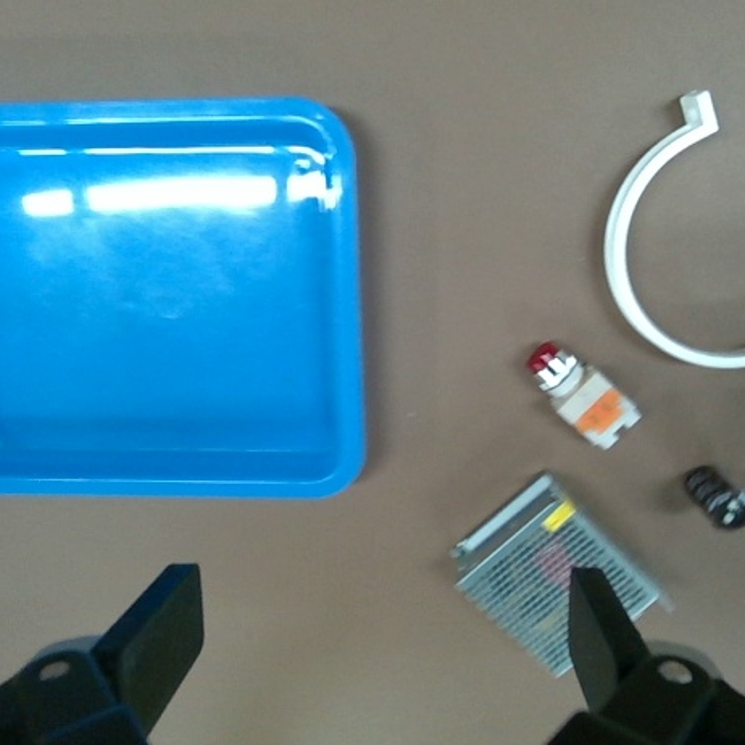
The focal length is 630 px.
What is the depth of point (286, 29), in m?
0.39
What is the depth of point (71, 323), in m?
0.45
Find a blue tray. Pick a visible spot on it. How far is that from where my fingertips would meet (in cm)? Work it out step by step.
Where the fingertips would meet: pixel (385, 601), depth ≈ 16.4 cm
Blue tray: pixel (134, 321), depth ≈ 44.3 cm
Ahead = object depth - fingertip depth = 44.3 - 16.4 = 27.9 cm
Right of the fingertips ≈ -19.6 cm
Down from the fingertips ≈ -9.3 cm
Total distance = √(ahead² + right² + down²) = √(27.9² + (-19.6)² + (-9.3)²) = 35.3 cm
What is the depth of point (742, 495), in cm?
41.5
